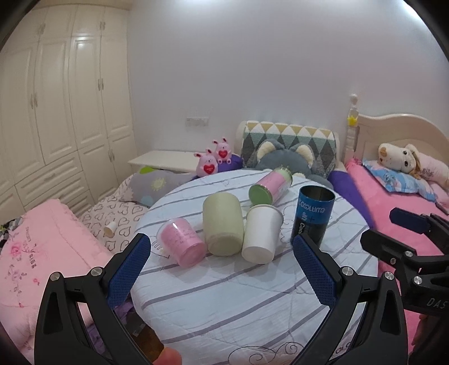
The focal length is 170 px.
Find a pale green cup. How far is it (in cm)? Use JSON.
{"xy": [222, 210], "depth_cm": 30.1}
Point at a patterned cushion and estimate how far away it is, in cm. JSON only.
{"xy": [320, 139], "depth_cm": 99.1}
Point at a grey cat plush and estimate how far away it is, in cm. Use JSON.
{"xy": [298, 159], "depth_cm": 94.9}
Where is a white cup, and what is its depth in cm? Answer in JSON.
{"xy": [264, 219], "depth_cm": 28.0}
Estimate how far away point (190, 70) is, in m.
1.277
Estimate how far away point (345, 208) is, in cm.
37.5
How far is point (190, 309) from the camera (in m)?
0.195
